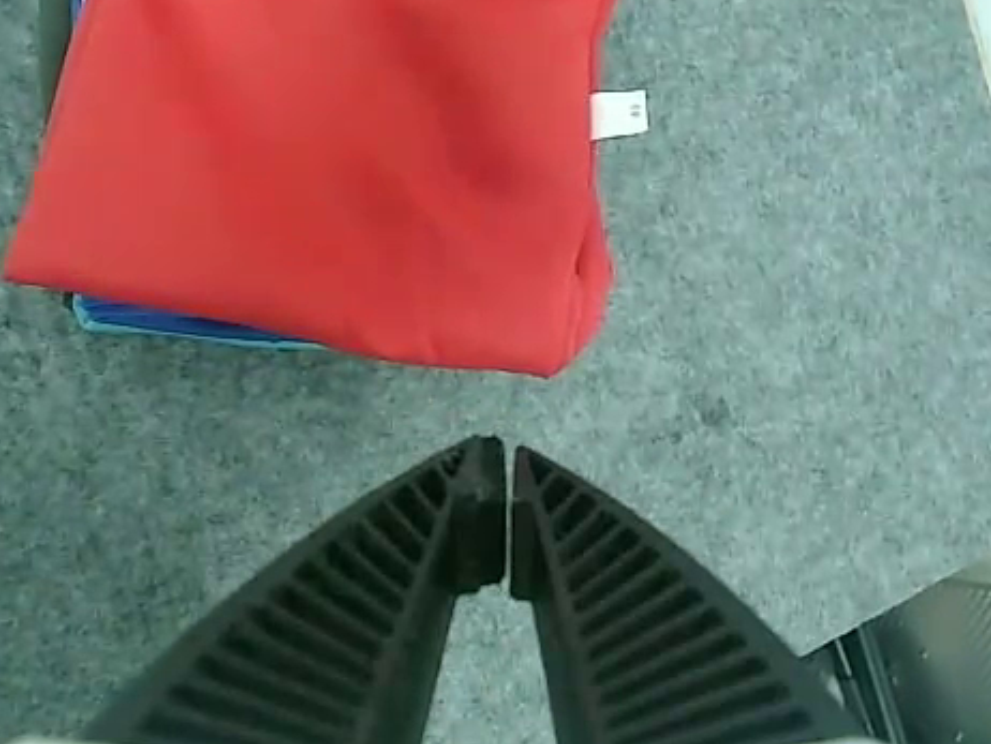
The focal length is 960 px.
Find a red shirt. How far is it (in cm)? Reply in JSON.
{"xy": [337, 76], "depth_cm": 25.6}
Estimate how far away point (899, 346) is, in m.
0.425
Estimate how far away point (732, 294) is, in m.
0.387
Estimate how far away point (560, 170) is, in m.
0.267
